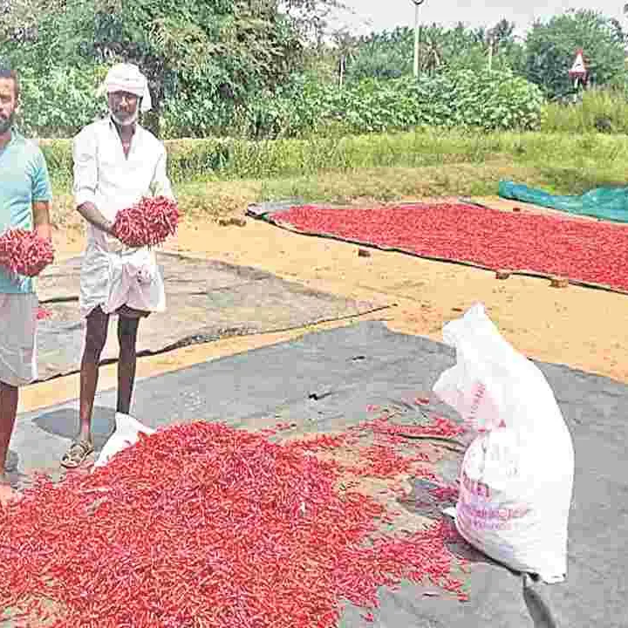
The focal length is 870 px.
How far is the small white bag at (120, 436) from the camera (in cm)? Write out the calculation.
Endpoints: (122, 413), (99, 467)
Real size ~ 21.6 cm
Size in the image = sqrt((122 - 99)**2 + (467 - 413)**2) = 59 px
Distance from the camera = focal length * real size / size in the image = 870 * 21.6 / 59 = 318.5 cm
